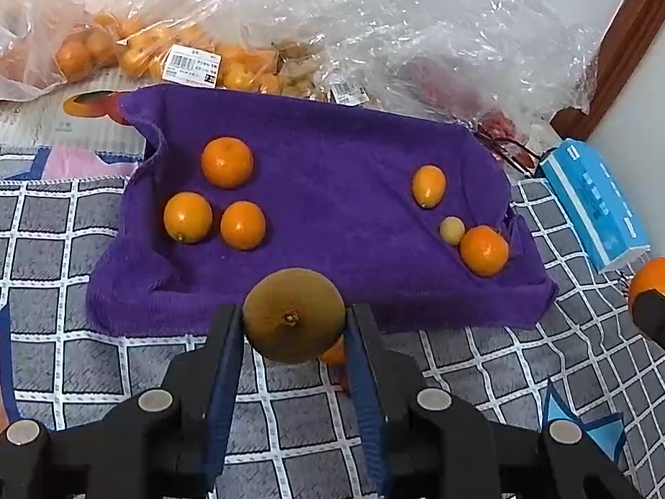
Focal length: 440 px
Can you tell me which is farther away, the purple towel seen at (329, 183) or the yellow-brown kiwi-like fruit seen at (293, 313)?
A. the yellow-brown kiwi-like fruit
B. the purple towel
B
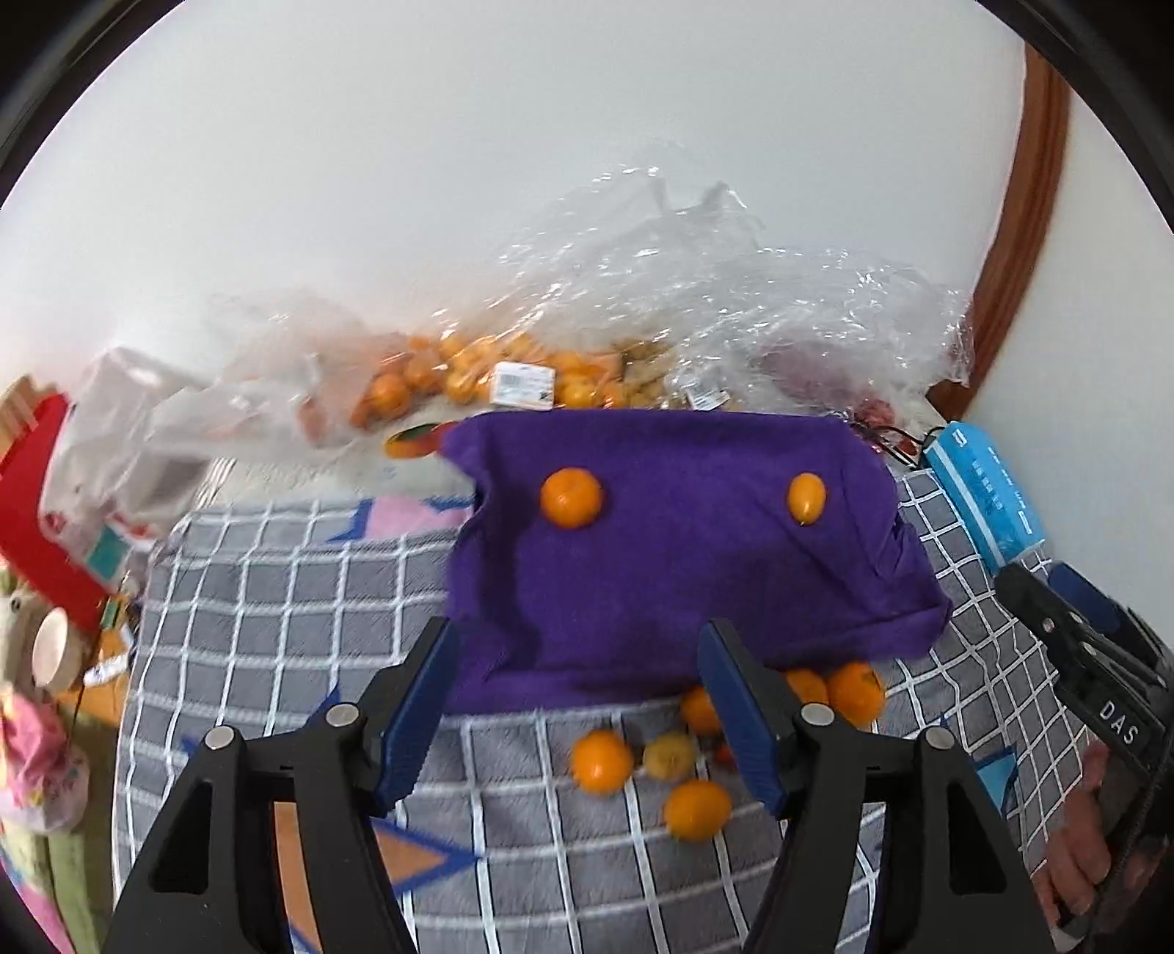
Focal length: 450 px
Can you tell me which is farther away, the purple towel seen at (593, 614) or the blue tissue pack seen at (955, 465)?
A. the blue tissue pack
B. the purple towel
A
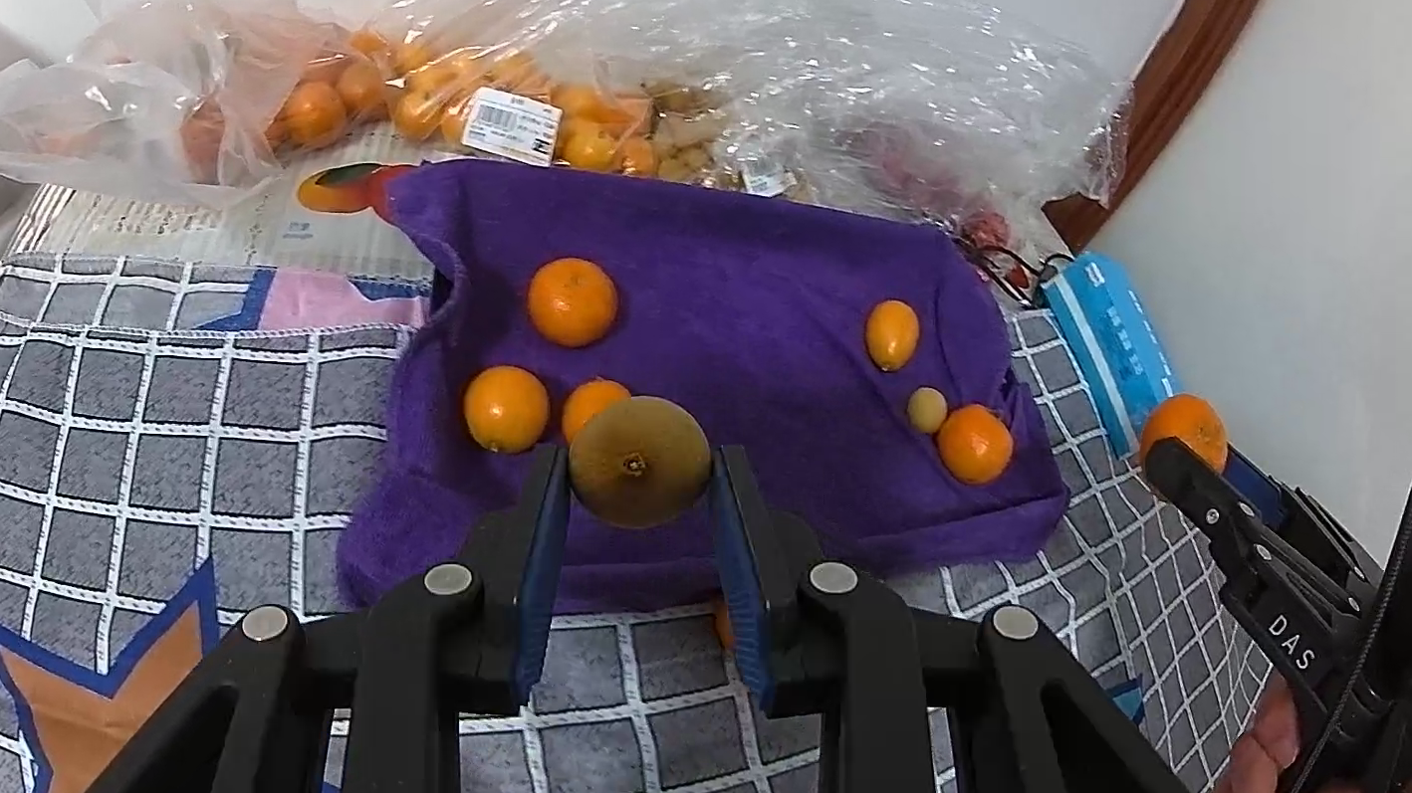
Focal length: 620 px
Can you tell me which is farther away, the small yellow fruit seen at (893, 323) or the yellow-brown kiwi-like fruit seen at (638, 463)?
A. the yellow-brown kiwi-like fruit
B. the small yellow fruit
B
